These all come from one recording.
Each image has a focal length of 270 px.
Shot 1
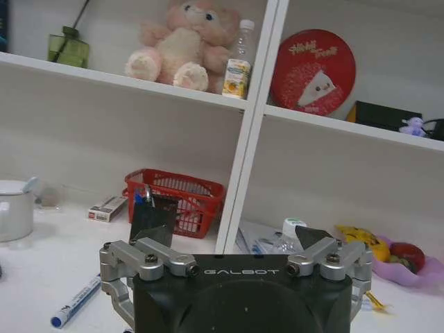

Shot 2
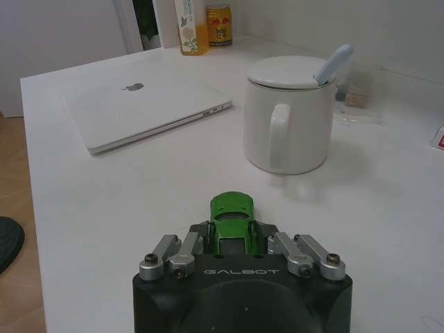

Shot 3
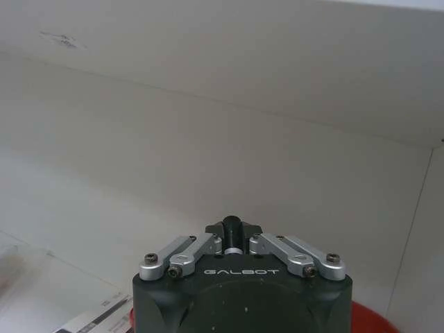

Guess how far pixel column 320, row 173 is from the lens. 31.3 cm
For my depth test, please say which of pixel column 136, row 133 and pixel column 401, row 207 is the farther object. pixel column 136, row 133
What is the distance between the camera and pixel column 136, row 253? 39.1 cm
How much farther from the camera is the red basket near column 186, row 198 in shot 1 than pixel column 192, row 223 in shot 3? 25.1 cm
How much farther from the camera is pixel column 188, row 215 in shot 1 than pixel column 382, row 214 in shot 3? 34.7 cm
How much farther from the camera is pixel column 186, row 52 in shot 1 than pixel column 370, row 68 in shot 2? 15.9 cm
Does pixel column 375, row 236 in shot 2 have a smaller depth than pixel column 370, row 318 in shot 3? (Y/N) Y
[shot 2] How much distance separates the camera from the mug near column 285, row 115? 21.4 cm
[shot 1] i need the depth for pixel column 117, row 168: 80.0 cm
